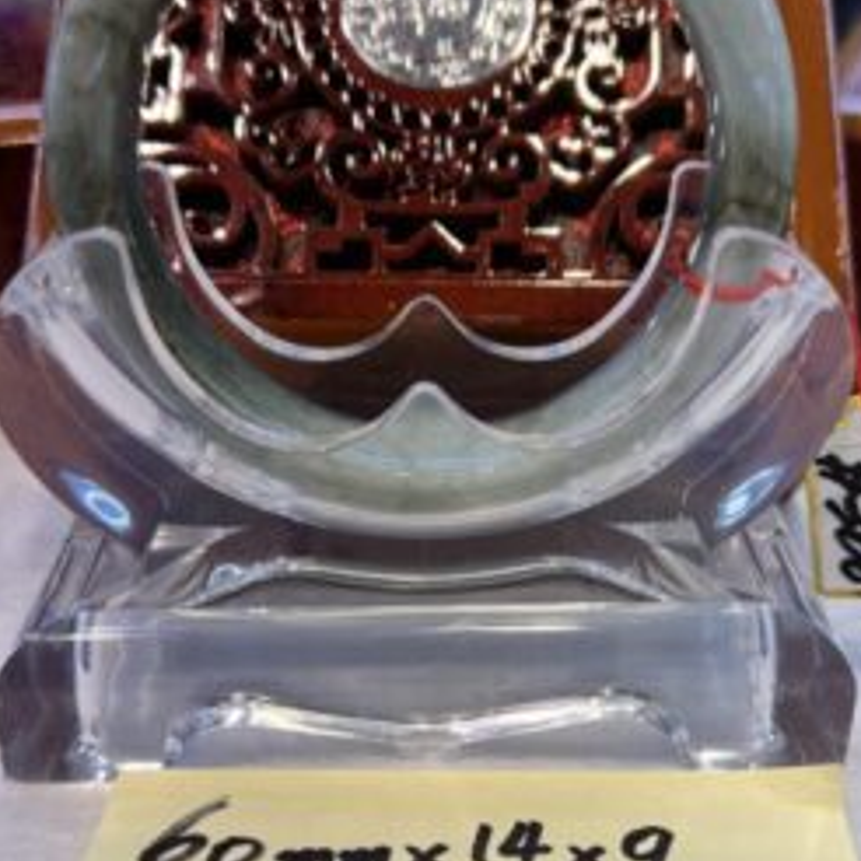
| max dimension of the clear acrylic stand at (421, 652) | 3.2 inches. |
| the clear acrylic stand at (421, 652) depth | 11.5 inches. |
